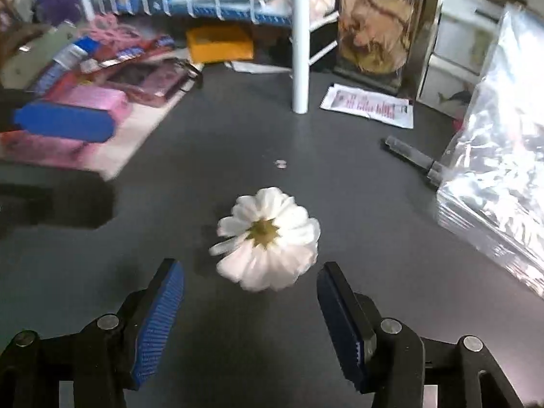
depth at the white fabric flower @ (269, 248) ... 0.145 meters.
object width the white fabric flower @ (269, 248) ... 0.049 meters.
